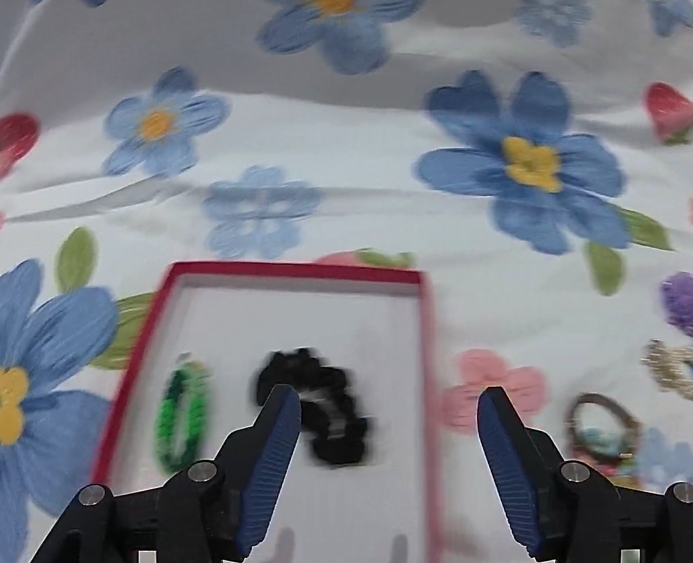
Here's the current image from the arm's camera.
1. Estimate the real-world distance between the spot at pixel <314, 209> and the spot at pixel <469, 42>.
265 millimeters
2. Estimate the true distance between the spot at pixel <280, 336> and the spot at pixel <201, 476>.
221 millimeters
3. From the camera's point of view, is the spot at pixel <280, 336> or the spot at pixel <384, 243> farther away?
the spot at pixel <384, 243>
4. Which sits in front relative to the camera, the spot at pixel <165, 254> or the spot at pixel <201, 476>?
the spot at pixel <201, 476>
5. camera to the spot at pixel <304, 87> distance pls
391 millimeters
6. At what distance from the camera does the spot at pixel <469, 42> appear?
381 millimeters
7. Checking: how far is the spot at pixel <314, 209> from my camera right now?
365 millimeters
